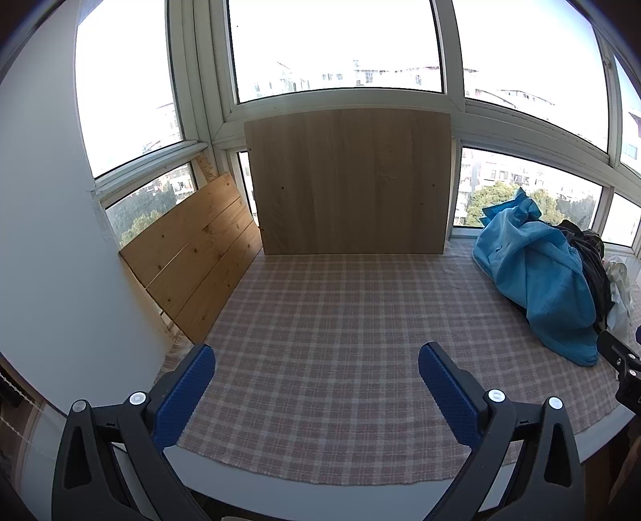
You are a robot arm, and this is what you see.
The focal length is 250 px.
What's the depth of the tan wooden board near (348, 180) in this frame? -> It's 607 millimetres away.
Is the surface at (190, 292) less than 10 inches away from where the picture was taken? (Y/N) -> N
